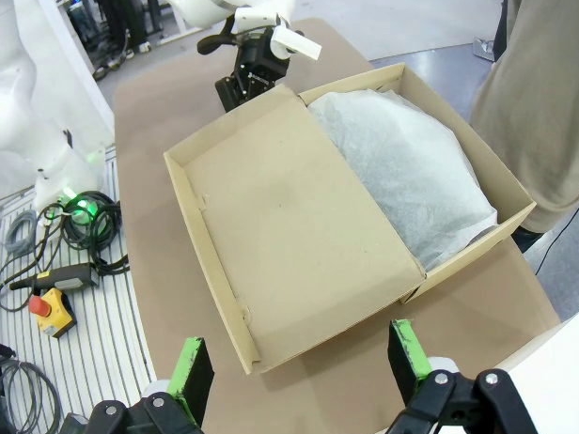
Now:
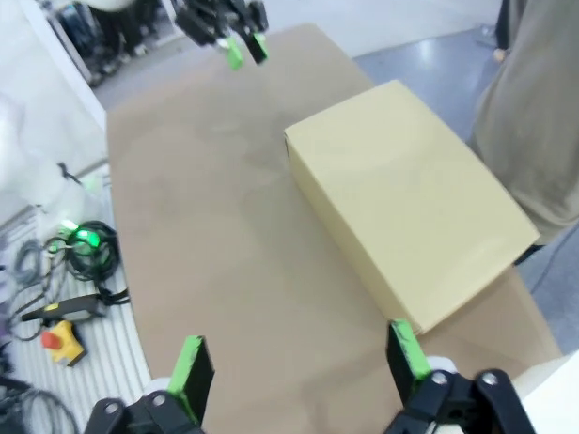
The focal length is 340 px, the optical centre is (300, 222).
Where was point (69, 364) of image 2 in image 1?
[55, 335]
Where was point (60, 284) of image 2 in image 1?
[53, 252]
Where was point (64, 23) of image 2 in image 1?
[70, 16]
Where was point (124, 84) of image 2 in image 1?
[126, 78]
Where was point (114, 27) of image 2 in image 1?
[120, 23]
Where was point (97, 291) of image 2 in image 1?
[91, 260]
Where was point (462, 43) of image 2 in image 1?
[461, 56]
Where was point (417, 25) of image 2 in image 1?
[418, 37]
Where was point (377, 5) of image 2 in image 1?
[379, 15]
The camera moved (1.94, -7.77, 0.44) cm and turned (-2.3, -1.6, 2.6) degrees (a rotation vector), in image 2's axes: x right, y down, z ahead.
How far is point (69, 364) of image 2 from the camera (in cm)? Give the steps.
Match in image 1: (55, 335)
Lens distortion: too large to triangulate
Estimated depth: about 59.8 cm
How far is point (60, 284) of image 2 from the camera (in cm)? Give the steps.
Match in image 1: (53, 252)
Lens distortion: too large to triangulate
Estimated depth: about 67.5 cm
